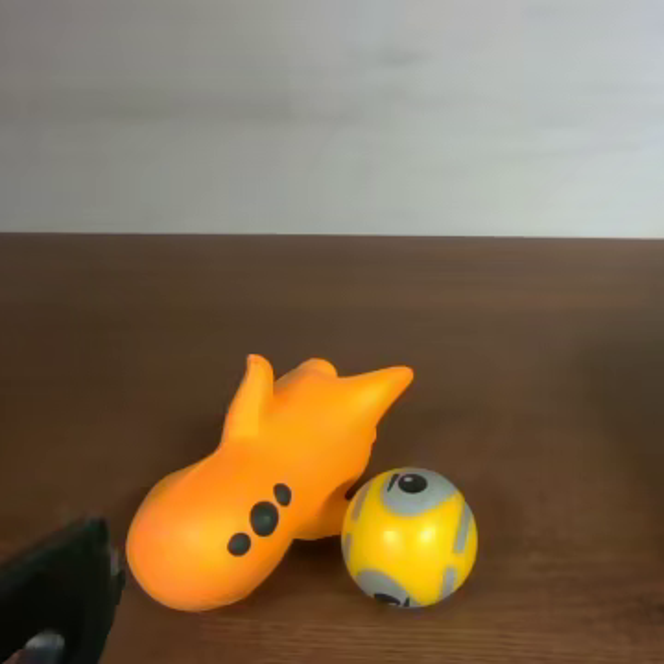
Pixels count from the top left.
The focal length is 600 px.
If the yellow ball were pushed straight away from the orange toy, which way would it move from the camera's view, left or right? right
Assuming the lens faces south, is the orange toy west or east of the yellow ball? east
